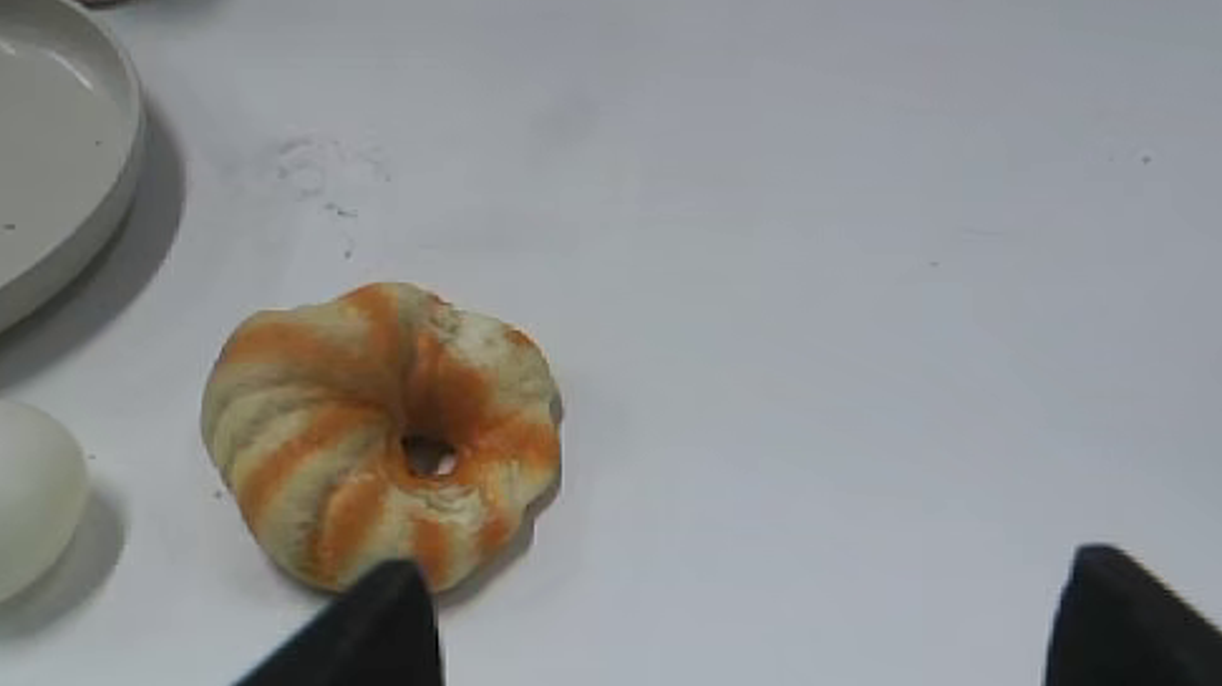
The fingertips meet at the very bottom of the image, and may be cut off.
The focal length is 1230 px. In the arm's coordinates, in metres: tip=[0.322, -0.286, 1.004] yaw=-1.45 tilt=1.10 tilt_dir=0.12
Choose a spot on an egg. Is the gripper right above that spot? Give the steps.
Egg: at (11, 505)
Where the gripper would land: below the image
Gap right in the image ≈ -0.198 m
Gap up in the image ≈ 0.139 m
Image right, in the arm's axes = (cos(yaw), sin(yaw)) = (cos(-1.45), sin(-1.45)) = (0.121, -0.993)
Image up, in the arm's axes = (-sin(yaw), cos(yaw)) = (0.993, 0.121)
Move = gap right · image right + gap up · image up = -0.198 · (0.121, -0.993) + 0.139 · (0.993, 0.121) = (0.114, 0.213) m
Goal = tip + move = (0.322, -0.286) + (0.114, 0.213) = (0.436, -0.073) m
Distance to move = √(0.114² + 0.213²) = 0.242 m
Lined up (within 0.02 m)? 0.242 ≥ 0.02, so no
